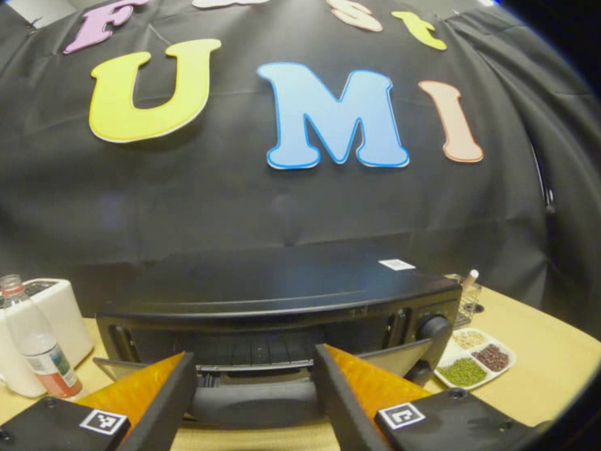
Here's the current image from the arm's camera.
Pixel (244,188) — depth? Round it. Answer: 54 centimetres
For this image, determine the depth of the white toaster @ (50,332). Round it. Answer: 18 centimetres
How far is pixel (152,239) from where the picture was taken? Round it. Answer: 49 centimetres
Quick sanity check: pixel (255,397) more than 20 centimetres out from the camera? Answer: no
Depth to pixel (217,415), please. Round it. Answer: 12 centimetres
